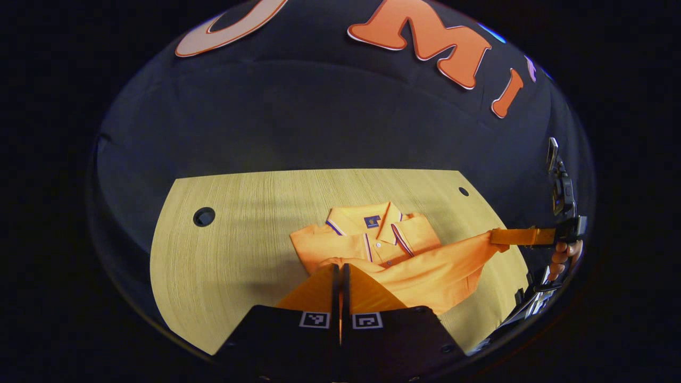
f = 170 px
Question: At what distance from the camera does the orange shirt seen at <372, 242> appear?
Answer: 33 cm

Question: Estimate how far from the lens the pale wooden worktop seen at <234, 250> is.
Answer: 26 cm

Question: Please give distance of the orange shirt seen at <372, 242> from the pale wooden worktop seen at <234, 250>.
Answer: 27 cm

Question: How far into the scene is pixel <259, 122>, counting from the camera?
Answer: 30 cm

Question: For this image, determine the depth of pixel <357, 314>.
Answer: 6 cm

